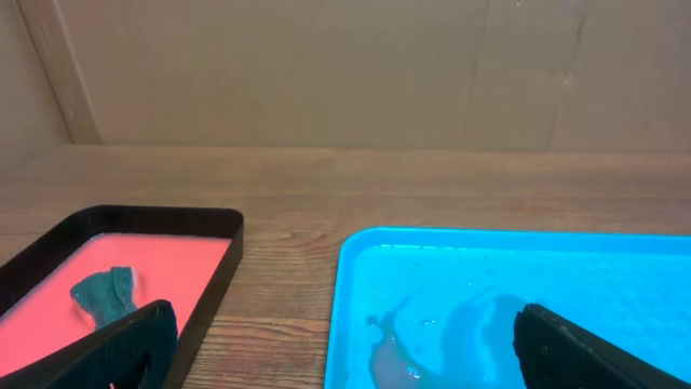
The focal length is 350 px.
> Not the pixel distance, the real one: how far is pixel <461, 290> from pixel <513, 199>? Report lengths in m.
0.201 m
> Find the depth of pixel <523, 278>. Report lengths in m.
0.334 m
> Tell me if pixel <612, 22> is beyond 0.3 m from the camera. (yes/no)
Yes
